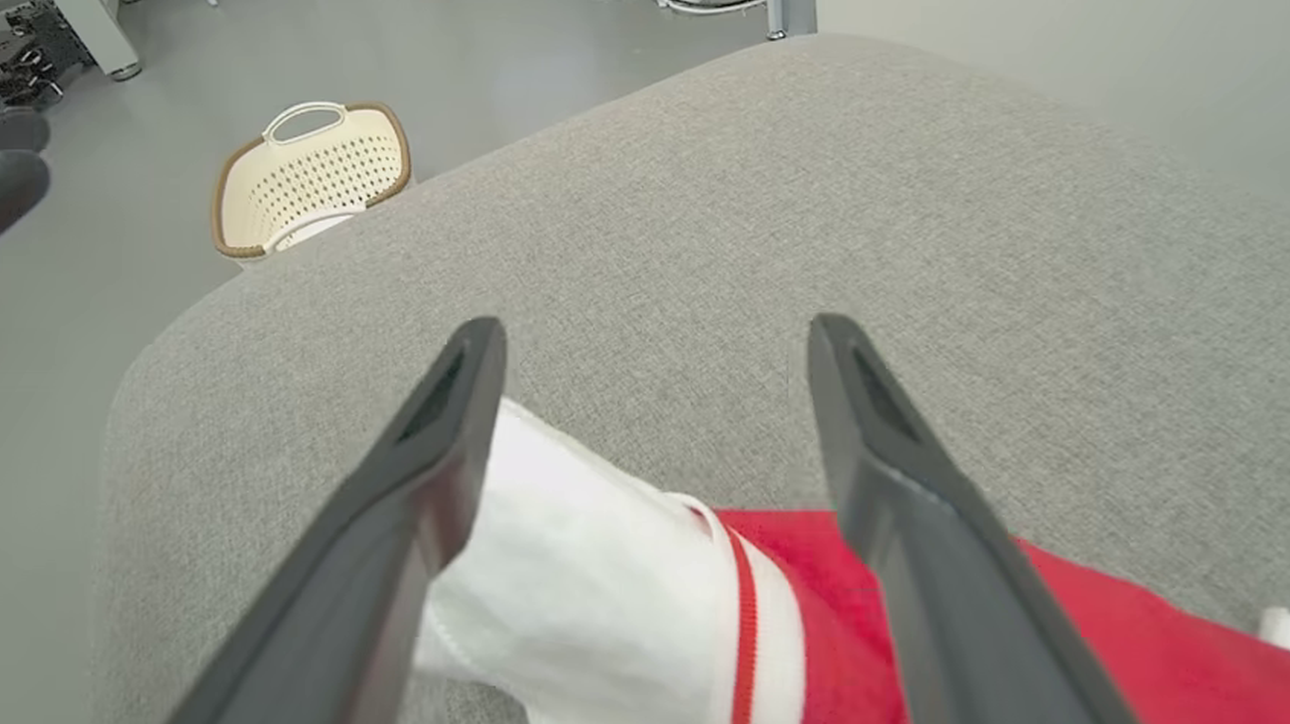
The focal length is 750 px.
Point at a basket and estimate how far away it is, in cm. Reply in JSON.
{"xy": [314, 172], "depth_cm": 94.5}
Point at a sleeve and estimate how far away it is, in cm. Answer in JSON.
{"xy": [583, 578], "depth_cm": 14.9}
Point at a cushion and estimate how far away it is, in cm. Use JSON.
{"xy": [962, 270], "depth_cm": 28.1}
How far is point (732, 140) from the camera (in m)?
0.389
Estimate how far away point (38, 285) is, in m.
1.369
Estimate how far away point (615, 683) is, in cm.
15.1
